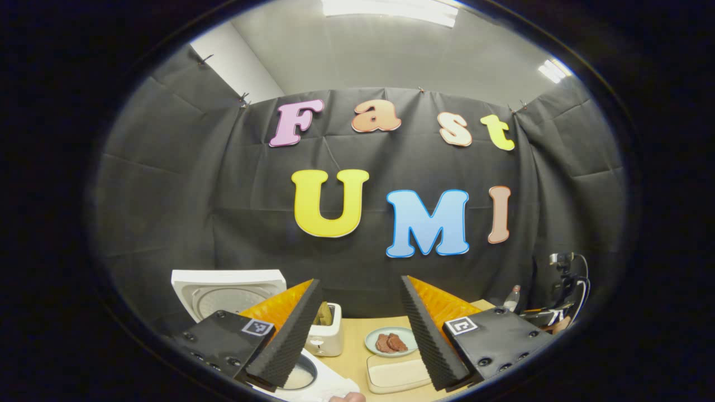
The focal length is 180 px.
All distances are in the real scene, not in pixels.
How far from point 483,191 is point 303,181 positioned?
2.656 feet

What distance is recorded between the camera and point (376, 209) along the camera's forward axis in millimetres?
724

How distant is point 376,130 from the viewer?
792 mm

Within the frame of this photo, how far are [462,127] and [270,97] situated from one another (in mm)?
2444

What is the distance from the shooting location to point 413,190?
0.719 metres

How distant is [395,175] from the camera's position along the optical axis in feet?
2.435

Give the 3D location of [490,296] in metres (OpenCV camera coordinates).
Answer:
(0.610, 0.490, 0.545)

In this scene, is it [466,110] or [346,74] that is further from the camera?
[346,74]

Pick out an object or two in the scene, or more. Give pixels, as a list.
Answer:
- inner pot (300,378)

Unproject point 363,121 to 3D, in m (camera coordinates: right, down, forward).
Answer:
(0.025, -0.468, 0.816)

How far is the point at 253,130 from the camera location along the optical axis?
2.805ft

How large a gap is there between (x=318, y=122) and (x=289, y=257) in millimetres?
771

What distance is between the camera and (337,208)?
2.460 feet

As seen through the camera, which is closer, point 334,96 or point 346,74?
point 334,96

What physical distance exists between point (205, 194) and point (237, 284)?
2.543 feet

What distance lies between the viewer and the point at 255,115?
87.7 centimetres

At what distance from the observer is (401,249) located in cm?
68.1
